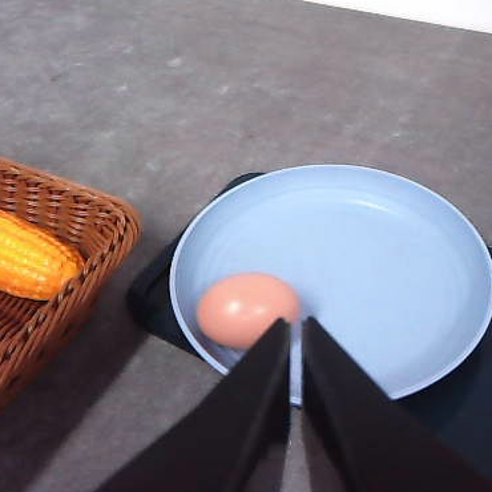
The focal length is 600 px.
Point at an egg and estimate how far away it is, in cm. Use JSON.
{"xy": [242, 305], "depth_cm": 33.5}
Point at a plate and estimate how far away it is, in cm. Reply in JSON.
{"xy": [380, 258], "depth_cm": 40.8}
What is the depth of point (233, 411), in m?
0.084
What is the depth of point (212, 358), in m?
0.327
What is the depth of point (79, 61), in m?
0.656
